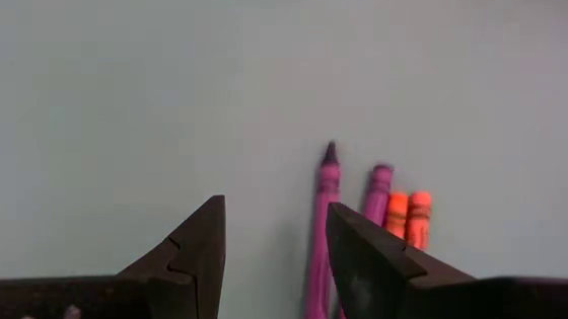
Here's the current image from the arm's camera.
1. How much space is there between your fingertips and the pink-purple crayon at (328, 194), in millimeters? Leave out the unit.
41
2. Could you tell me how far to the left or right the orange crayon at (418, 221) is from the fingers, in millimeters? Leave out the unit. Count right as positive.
64
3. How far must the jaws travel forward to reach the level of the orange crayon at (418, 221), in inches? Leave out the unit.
1.1
